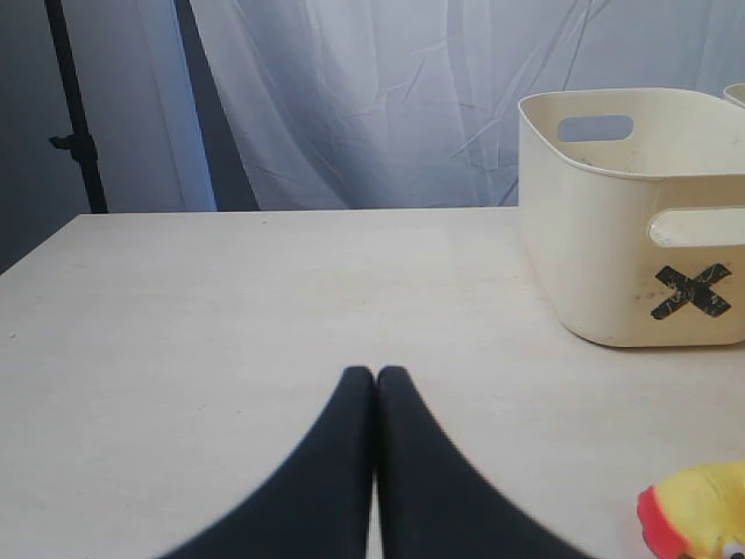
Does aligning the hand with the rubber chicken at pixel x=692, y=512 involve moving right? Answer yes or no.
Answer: Yes
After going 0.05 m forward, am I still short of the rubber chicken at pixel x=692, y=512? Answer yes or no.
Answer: Yes
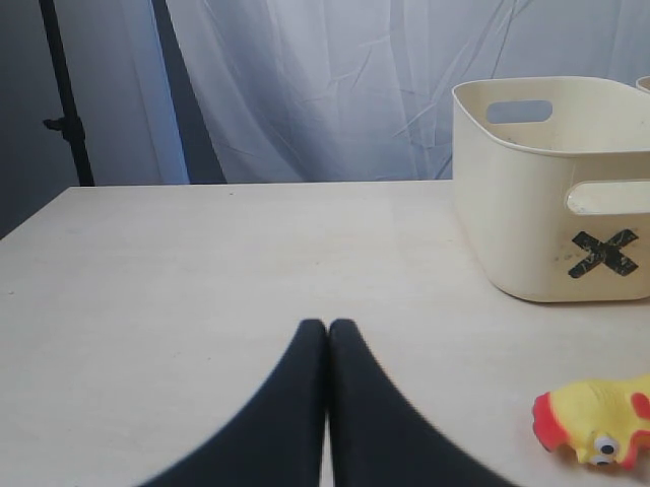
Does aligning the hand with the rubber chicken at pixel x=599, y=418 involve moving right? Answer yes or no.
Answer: Yes
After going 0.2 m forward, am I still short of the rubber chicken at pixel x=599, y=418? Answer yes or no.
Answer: No
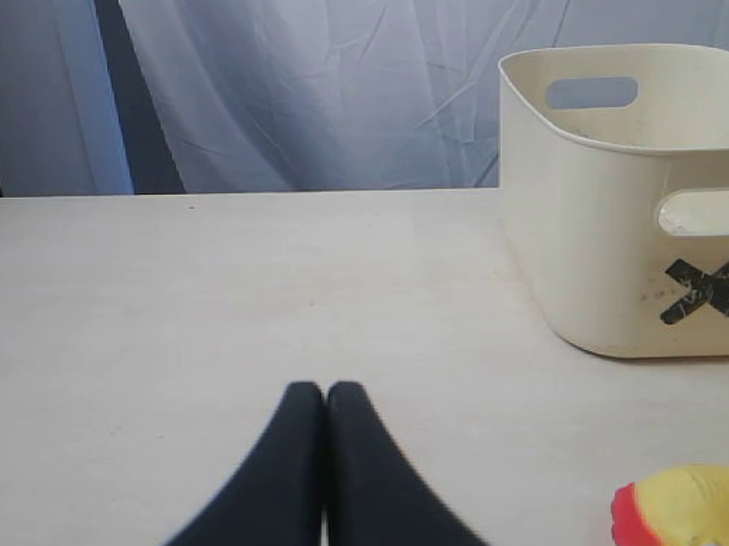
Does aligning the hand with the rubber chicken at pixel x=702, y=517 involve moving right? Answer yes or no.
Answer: Yes
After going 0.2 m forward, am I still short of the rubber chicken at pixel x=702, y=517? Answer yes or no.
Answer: No
